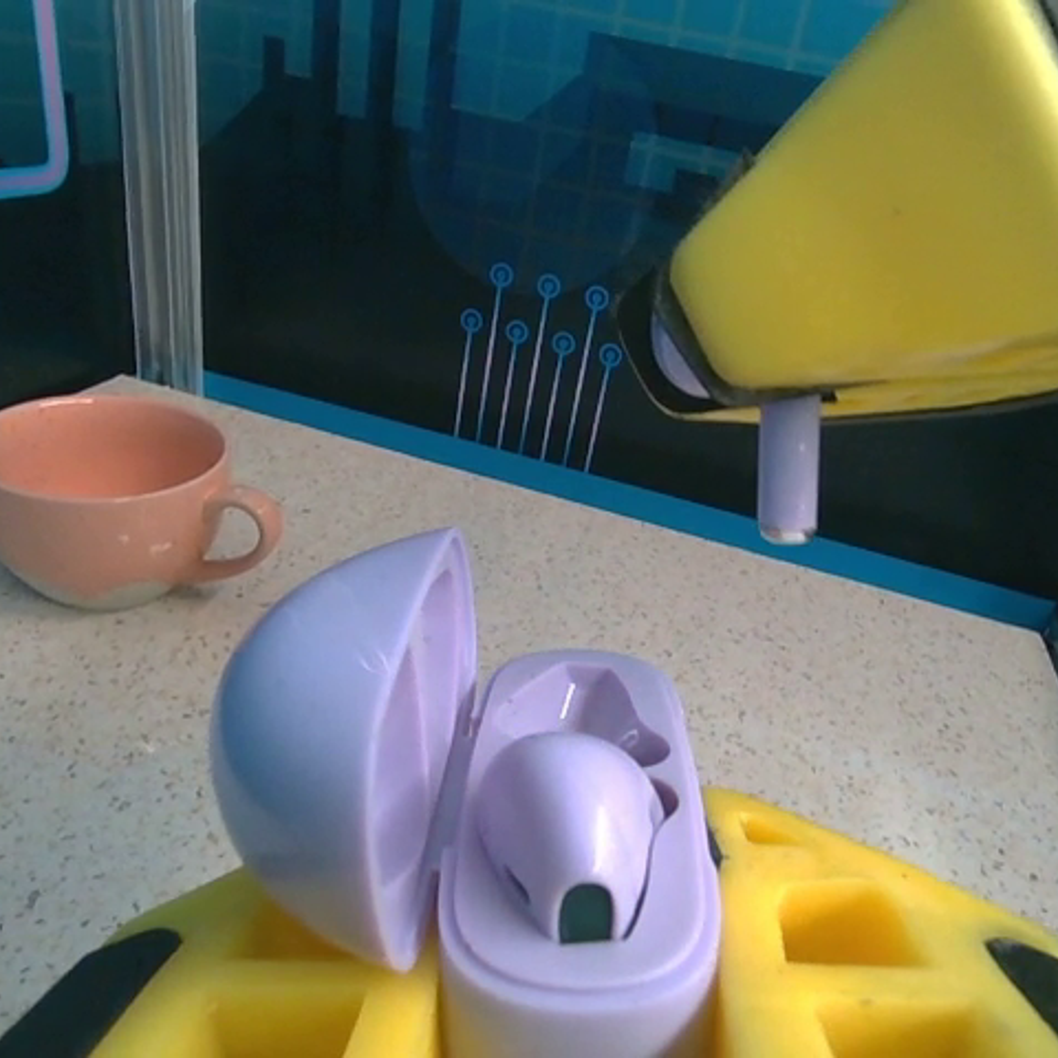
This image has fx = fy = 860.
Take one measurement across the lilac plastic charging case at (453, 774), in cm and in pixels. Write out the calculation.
True size ≈ 4.1 cm
Edge pixels: (270, 611), (711, 1002)
Size in pixels = √((711 - 270)² + (1002 - 611)²) = 589 px
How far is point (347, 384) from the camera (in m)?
0.705
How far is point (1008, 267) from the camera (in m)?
0.072
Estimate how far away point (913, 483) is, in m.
0.617
